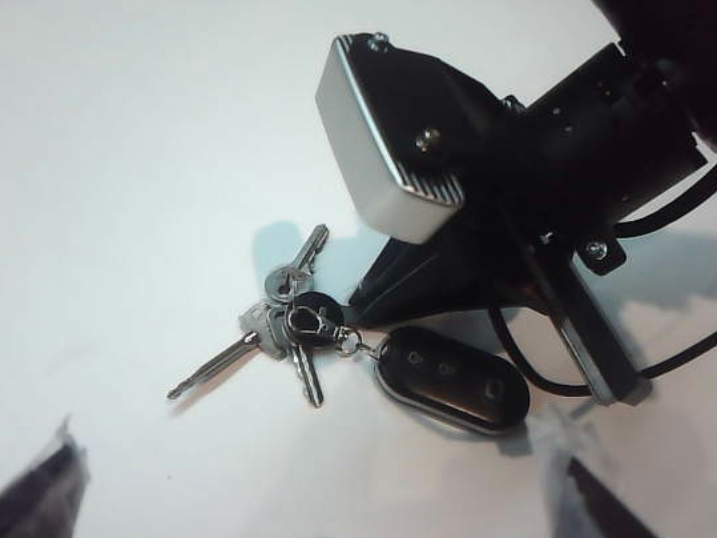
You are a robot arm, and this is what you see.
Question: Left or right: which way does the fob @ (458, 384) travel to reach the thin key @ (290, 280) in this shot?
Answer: Left

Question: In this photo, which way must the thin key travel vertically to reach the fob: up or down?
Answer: Down

